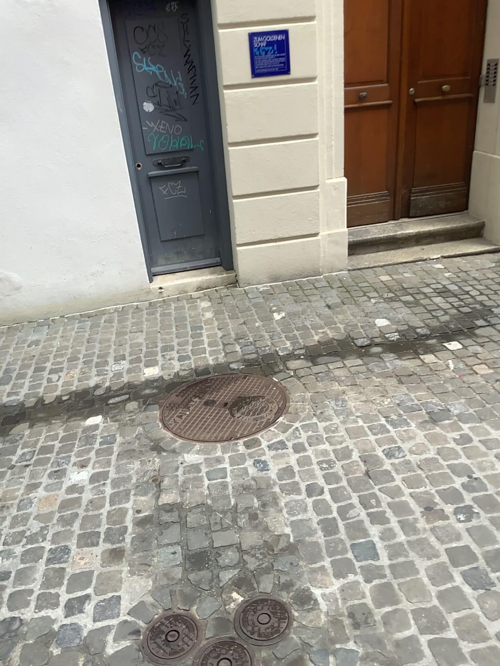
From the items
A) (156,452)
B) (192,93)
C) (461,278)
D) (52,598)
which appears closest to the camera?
(52,598)

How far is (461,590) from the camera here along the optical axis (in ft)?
5.85

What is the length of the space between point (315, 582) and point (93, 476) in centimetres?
116

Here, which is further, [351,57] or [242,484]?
[351,57]

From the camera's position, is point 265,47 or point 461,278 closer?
point 265,47

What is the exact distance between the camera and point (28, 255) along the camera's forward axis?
4082 millimetres

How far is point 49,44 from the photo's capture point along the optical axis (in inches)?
139

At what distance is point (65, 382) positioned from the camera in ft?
11.2

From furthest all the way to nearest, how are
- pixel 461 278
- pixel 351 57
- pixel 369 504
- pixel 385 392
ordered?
pixel 351 57
pixel 461 278
pixel 385 392
pixel 369 504

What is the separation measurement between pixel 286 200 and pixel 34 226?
1.87 metres

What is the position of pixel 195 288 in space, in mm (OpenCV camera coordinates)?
(-429, -296, 4449)

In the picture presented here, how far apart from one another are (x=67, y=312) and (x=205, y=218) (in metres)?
1.31

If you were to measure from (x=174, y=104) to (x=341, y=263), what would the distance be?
1.80 metres

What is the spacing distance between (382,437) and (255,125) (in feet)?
8.10

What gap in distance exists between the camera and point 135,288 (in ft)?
14.4

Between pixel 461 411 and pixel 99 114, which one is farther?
pixel 99 114

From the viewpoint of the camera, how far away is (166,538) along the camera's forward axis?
2133mm

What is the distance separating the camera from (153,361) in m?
3.55

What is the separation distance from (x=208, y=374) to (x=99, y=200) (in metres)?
1.60

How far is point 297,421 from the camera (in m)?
2.80

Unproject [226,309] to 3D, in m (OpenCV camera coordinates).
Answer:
(-0.17, -0.12, 4.11)

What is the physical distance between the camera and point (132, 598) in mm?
1891

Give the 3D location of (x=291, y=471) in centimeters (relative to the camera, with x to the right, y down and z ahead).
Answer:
(19, 64, 244)
